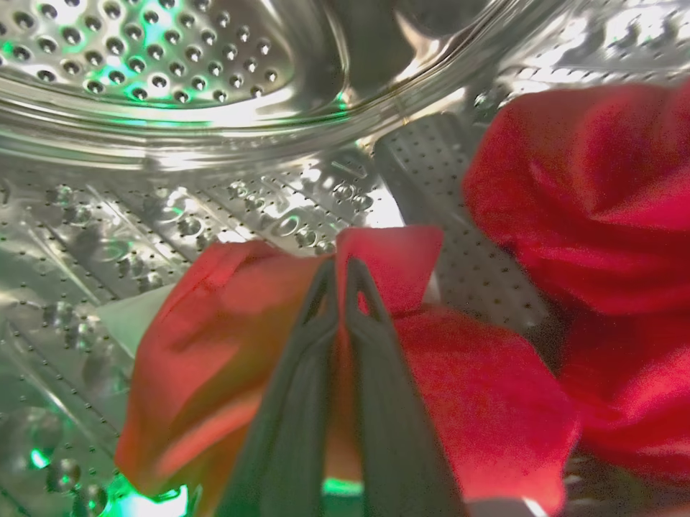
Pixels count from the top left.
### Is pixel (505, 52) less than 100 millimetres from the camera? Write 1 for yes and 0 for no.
0

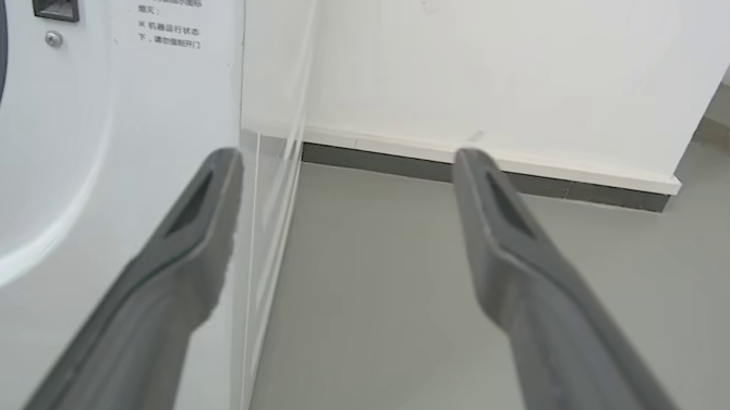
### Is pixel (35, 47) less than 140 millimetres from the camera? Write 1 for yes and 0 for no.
0

